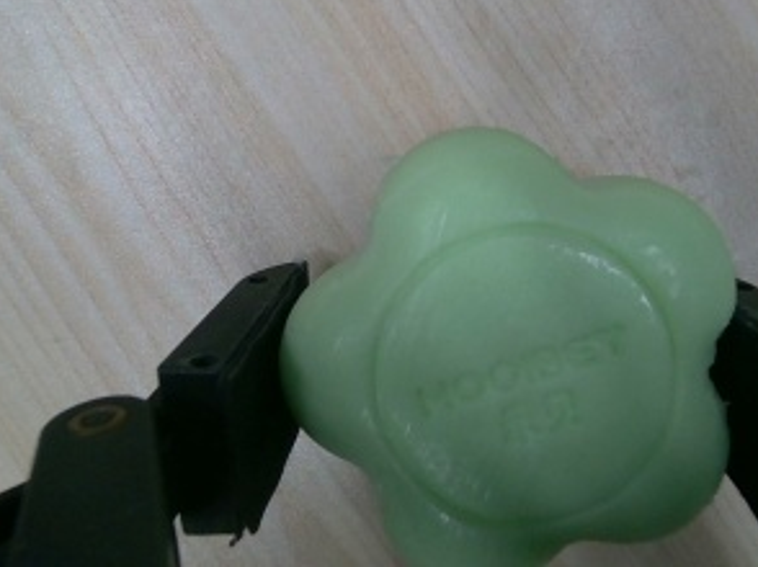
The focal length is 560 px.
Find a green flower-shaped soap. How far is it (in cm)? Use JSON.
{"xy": [498, 346], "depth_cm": 6.0}
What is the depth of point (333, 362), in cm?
6.4
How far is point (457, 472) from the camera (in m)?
0.06
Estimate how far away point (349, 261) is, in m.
0.07
